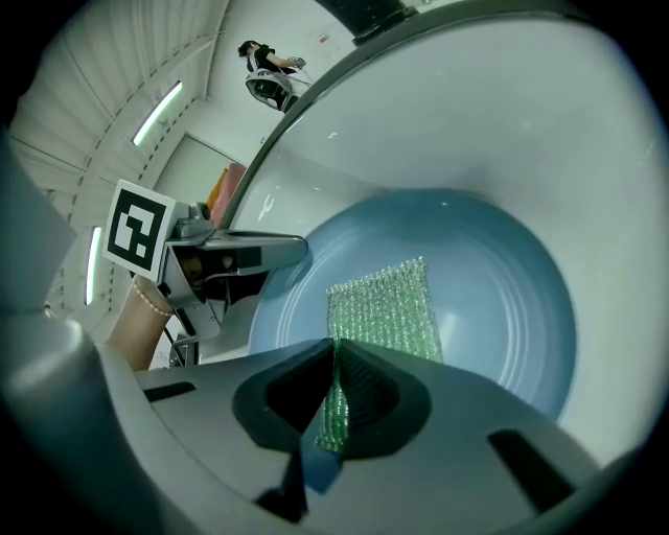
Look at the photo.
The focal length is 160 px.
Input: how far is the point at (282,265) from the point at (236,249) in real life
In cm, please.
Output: approx. 5.0 centimeters
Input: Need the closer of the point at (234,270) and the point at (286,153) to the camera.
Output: the point at (234,270)
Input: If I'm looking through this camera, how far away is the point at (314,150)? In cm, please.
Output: approx. 16.8 centimeters
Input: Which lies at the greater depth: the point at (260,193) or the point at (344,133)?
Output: the point at (260,193)
